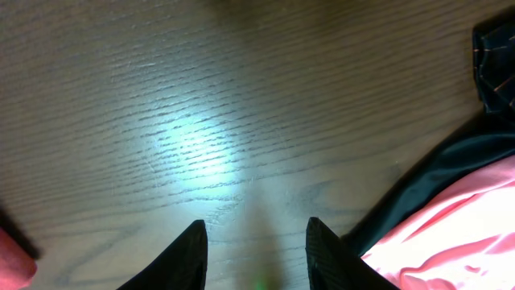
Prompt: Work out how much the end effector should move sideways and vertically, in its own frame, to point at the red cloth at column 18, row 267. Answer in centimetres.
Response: 19.0 centimetres to the left; 10.5 centimetres down

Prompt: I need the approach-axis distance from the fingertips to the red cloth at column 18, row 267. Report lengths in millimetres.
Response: 75 millimetres

